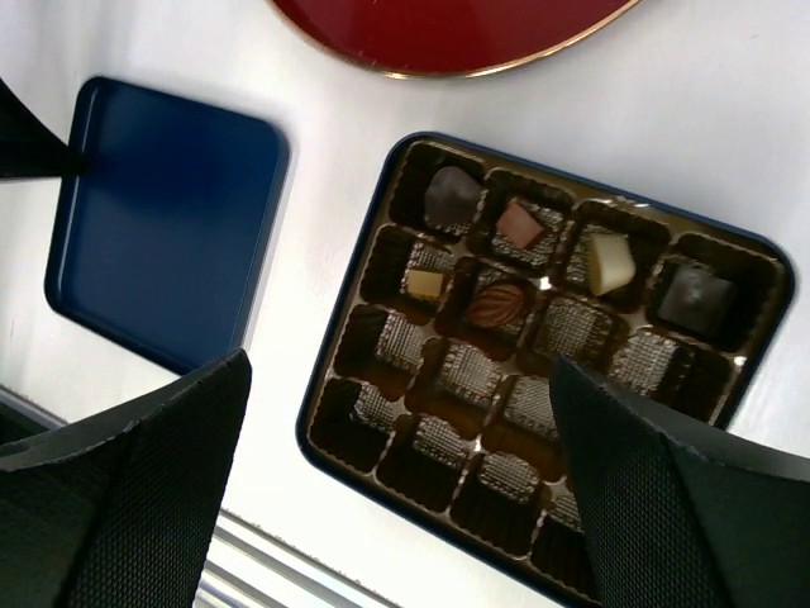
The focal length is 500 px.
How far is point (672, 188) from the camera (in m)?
0.250
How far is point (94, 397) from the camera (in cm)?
39.3
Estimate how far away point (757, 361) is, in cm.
19.7
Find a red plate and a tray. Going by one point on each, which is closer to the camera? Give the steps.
Red plate: at (395, 37), depth ≈ 28.8 cm
Tray: at (425, 412), depth ≈ 25.6 cm
Depths: 25.6 < 28.8
Answer: tray
